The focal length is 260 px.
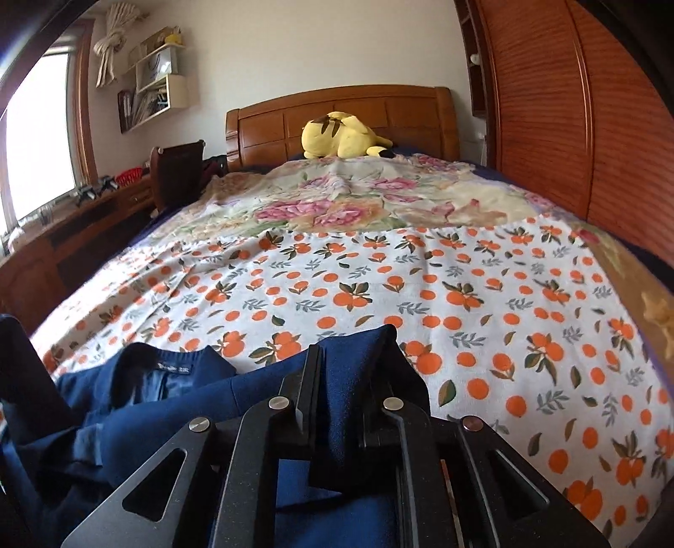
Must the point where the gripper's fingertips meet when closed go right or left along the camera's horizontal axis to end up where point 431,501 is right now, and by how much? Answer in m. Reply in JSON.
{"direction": "right", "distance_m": 0.020}

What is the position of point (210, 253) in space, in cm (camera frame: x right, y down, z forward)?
(-23.9, -6.7, 45.0)

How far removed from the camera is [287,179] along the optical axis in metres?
1.056

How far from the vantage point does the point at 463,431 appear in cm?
6.2

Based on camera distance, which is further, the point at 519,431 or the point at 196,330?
the point at 196,330

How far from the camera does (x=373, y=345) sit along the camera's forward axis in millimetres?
100

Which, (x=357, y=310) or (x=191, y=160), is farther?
(x=191, y=160)

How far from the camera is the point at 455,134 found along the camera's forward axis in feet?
3.910

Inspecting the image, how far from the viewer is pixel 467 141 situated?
4.180 ft

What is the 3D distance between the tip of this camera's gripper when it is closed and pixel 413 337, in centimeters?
12.8

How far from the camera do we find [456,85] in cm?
109.3

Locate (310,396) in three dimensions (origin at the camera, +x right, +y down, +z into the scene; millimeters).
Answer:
(-9, 35, 81)

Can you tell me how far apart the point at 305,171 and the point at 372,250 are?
84.0 cm

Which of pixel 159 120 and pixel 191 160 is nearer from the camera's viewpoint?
pixel 191 160

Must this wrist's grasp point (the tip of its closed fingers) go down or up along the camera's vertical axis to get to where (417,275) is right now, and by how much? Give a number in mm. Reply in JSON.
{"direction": "up", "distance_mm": 54}

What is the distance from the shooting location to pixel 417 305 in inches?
10.79

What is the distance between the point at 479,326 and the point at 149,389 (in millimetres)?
340

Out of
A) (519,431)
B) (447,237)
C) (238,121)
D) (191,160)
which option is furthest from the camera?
(238,121)

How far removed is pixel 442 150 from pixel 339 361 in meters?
1.525

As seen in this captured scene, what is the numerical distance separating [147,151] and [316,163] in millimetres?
1532

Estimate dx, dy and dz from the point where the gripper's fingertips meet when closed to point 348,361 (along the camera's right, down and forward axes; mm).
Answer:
(3, -9, -34)

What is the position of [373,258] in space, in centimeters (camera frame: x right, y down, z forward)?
(5.4, -4.5, 37.8)

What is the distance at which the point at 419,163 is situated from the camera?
1.044 meters

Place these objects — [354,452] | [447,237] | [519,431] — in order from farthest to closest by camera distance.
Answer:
1. [447,237]
2. [519,431]
3. [354,452]

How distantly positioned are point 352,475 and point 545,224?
511 millimetres

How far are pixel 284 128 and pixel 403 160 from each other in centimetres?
74.4

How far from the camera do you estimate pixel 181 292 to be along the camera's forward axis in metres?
0.348
